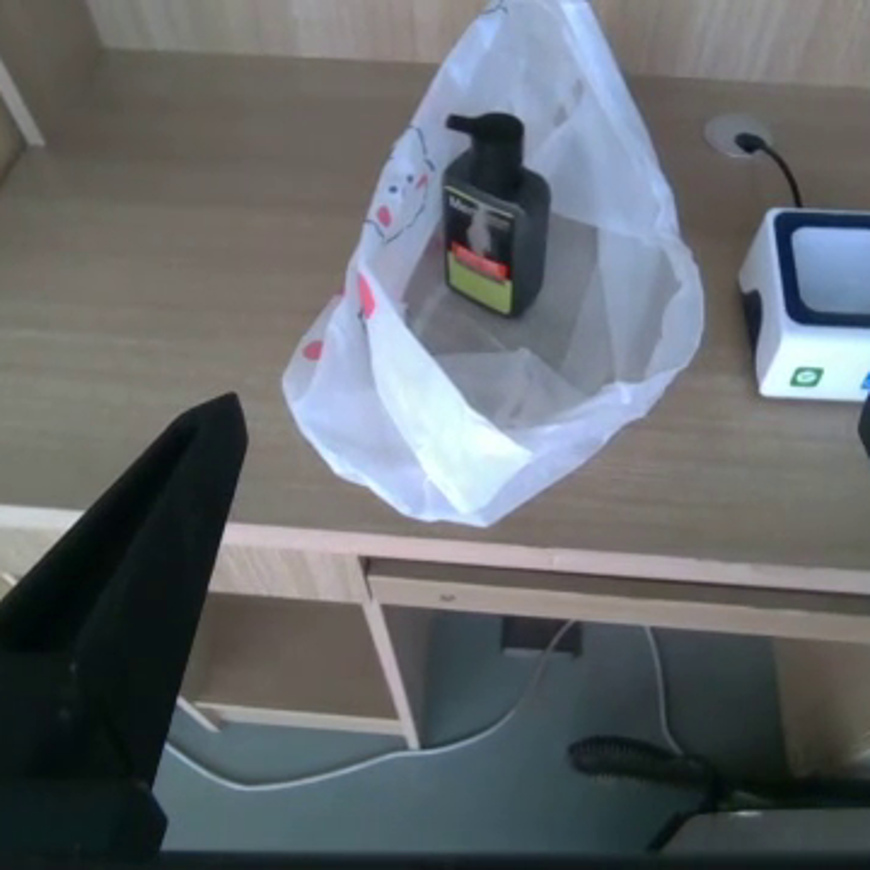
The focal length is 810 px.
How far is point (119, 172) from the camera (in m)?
0.630
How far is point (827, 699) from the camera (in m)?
0.954
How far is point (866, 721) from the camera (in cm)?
86.4
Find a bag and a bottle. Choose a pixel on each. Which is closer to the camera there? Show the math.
Bag: pixel (457, 402), depth ≈ 39.5 cm
Bottle: pixel (494, 192), depth ≈ 46.9 cm
Comparison: 39.5 < 46.9
Closer: bag
